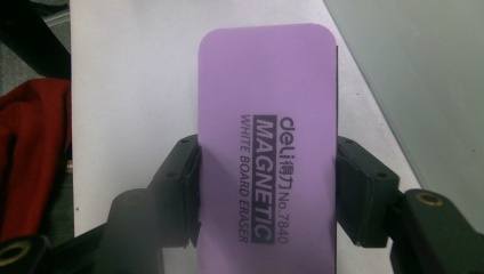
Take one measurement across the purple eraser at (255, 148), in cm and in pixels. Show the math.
Physical size ≈ 4.5 cm
Endpoints: (203, 148), (336, 149)
Size in the image = sqrt((336 - 203)^2 + (149 - 148)^2) = 133 px
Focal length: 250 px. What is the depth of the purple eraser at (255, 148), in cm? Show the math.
Distance = focal length * physical size / size in the image = 250 * 4.5 / 133 = 8.5 cm
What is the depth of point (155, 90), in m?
0.165
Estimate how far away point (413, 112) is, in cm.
12.7
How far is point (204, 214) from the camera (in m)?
0.086
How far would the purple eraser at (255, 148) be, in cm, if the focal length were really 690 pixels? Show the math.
Distance = focal length * physical size / size in the image = 690 * 4.5 / 133 = 23.3 cm
